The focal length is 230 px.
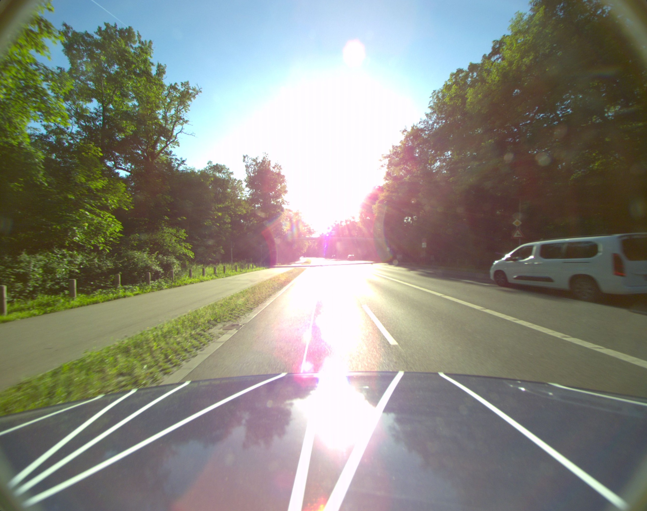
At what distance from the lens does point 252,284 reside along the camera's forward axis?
13726 mm

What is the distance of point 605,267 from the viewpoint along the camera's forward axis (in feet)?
18.9

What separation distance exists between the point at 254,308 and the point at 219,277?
11423 millimetres

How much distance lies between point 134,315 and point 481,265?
97.9 feet

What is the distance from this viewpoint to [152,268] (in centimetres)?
1157

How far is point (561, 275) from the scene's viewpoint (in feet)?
22.4

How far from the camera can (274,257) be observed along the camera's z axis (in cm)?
4659

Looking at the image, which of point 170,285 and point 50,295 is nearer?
point 50,295

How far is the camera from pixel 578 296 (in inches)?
253

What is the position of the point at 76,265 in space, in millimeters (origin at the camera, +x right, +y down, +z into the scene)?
(-9493, 296, 8699)

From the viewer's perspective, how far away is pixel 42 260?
7924 millimetres

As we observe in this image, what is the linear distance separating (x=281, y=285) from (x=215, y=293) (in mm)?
3650

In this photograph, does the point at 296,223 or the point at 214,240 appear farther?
the point at 296,223

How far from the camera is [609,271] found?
5.69 metres

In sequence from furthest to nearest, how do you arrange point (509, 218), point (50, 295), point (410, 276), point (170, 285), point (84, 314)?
1. point (509, 218)
2. point (410, 276)
3. point (170, 285)
4. point (50, 295)
5. point (84, 314)

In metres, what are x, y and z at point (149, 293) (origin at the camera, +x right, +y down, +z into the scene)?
(-8.01, 1.60, 10.37)

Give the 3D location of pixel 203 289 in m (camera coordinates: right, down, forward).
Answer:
(-6.36, 1.65, 11.91)

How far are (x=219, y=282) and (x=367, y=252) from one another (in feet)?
210

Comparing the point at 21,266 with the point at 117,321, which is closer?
the point at 117,321

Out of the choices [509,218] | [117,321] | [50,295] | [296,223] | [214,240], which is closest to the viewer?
[117,321]

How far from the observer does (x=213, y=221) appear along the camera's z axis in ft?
80.5

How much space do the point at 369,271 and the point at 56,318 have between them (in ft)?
61.7

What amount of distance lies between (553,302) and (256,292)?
1080cm
